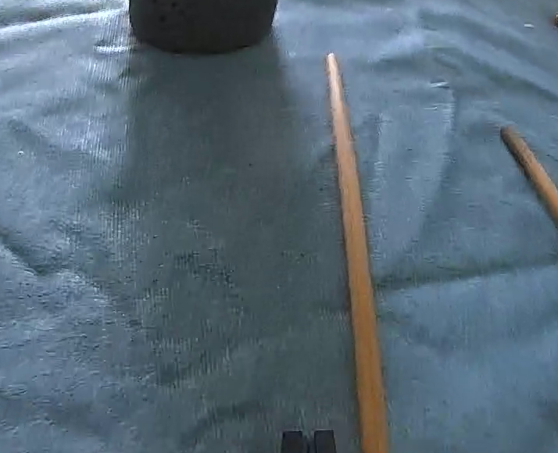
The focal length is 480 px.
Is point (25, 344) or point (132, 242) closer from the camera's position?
point (25, 344)

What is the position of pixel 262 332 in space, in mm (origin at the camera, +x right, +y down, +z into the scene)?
(-5, 31, 141)

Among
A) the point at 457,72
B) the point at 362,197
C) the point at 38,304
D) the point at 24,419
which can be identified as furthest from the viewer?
the point at 457,72

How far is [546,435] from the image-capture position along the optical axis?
132 millimetres

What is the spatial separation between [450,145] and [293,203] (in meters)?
0.09

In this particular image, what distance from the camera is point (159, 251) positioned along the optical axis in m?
0.15

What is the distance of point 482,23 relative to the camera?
0.979 ft

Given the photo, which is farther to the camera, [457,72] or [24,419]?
[457,72]

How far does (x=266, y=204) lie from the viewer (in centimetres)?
17.0

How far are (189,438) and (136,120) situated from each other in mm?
125

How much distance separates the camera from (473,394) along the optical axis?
138 millimetres

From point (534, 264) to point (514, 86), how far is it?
13.4 centimetres

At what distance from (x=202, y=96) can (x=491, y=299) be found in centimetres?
14.2

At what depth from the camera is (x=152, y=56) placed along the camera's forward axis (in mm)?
213

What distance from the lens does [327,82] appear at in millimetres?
216

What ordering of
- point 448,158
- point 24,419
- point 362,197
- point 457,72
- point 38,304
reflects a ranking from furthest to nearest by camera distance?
point 457,72
point 448,158
point 362,197
point 38,304
point 24,419

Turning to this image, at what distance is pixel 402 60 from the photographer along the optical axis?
0.796ft

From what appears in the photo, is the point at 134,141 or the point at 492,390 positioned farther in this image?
the point at 134,141

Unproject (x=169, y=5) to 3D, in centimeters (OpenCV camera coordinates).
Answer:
(-4.9, -10.0, 19.5)

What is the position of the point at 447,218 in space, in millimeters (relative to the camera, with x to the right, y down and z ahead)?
(65, -5, 181)

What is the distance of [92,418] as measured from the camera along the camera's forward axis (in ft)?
0.39

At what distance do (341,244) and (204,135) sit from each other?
2.73 inches

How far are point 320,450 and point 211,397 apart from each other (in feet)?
0.12
